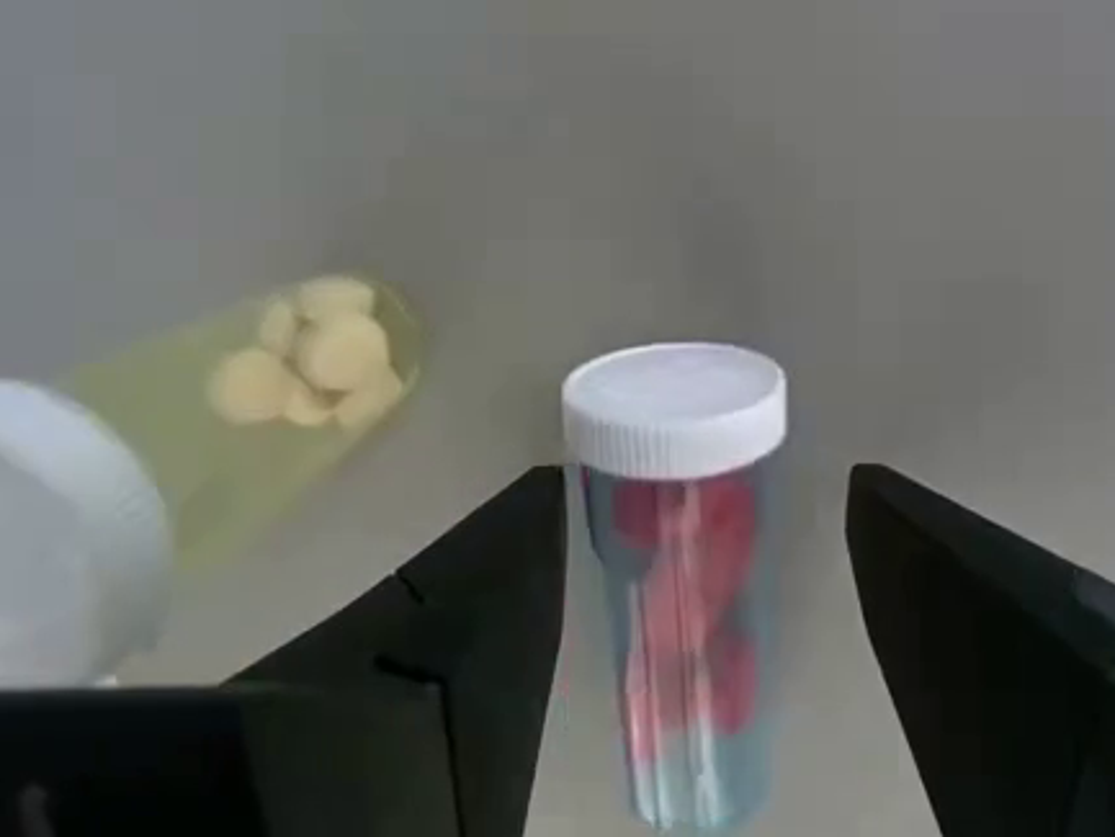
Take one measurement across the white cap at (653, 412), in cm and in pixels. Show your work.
True size ≈ 2.5 cm
Opposite edges: (565, 412), (784, 412)
Size in the image = 784 - 565 = 219 px
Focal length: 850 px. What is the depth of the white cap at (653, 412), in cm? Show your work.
Depth = focal length * true size / size in the image = 850 * 2.5 / 219 = 9.7 cm
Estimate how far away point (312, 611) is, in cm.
14.0
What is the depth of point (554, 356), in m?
0.118
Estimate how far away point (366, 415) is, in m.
0.108
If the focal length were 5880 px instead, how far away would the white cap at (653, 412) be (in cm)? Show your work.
Depth = focal length * true size / size in the image = 5880 * 2.5 / 219 = 67.1 cm
